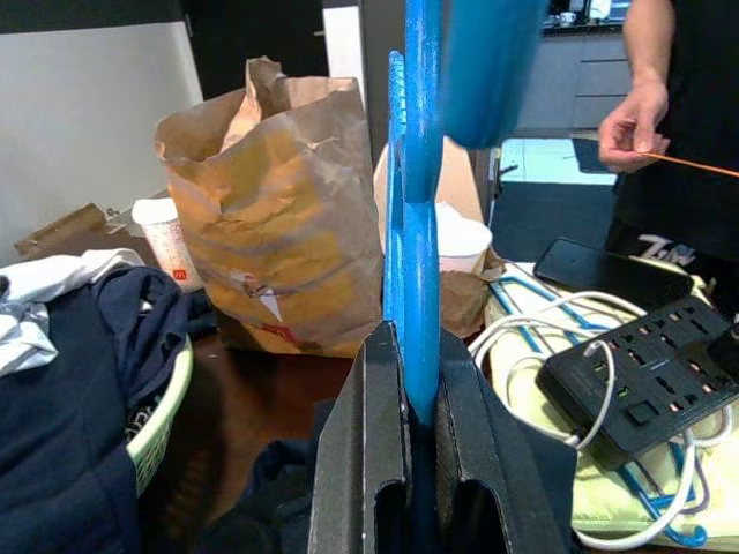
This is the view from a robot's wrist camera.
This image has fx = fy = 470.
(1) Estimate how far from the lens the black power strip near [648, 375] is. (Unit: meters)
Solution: About 0.375 meters
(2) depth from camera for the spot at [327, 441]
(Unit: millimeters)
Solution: About 74 millimeters
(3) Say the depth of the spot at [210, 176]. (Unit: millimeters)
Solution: About 349 millimeters
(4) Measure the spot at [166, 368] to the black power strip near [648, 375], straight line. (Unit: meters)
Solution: About 0.389 meters
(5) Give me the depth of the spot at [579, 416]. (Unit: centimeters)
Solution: About 35.4 centimeters
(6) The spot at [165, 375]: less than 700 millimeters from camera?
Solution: Yes
